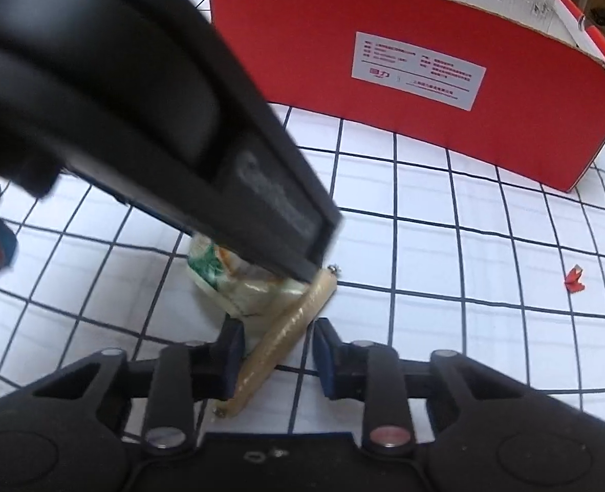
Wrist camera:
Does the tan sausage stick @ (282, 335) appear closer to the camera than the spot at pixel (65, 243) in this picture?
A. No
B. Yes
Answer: B. Yes
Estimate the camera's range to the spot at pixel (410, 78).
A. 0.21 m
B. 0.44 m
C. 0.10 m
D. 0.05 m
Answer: A. 0.21 m
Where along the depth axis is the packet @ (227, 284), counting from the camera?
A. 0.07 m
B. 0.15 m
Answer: B. 0.15 m
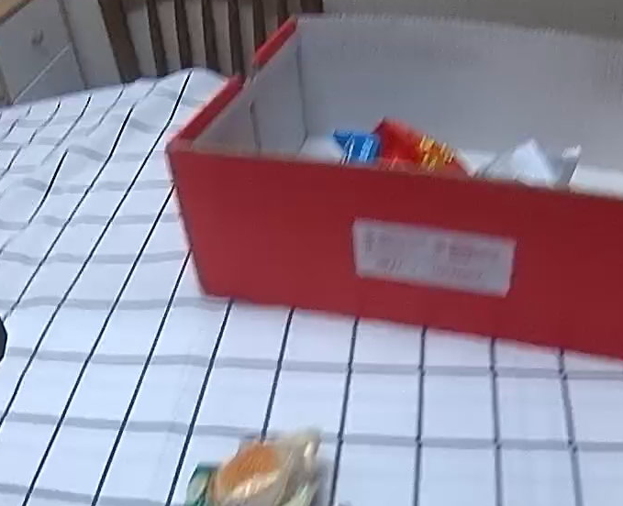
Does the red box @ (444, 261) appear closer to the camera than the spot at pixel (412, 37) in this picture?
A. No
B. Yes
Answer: B. Yes
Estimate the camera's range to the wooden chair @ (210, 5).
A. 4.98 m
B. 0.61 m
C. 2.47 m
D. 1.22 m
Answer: D. 1.22 m
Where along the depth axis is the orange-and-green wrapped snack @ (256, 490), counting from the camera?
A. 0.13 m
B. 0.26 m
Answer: B. 0.26 m
